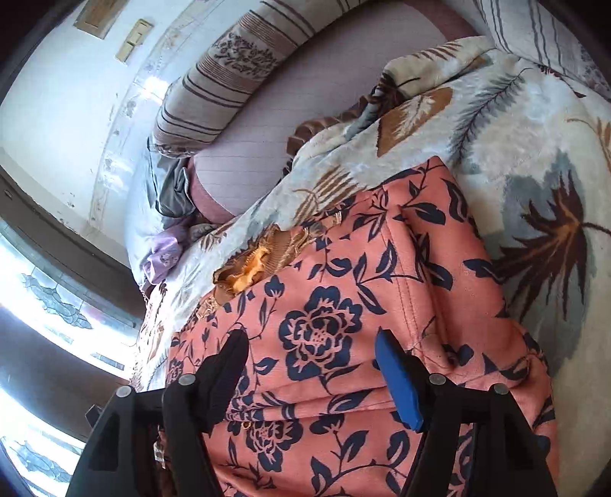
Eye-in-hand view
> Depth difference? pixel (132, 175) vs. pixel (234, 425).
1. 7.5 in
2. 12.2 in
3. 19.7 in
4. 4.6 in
3. 19.7 in
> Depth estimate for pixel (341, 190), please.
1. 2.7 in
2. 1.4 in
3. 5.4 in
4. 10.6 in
4. 10.6 in
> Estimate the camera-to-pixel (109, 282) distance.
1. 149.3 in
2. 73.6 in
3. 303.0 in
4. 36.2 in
4. 36.2 in
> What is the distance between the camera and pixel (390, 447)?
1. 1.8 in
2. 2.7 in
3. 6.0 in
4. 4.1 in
4. 4.1 in
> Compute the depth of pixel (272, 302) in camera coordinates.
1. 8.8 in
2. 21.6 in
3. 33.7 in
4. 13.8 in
1. 8.8 in
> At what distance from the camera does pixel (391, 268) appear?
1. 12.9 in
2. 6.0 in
2. 6.0 in
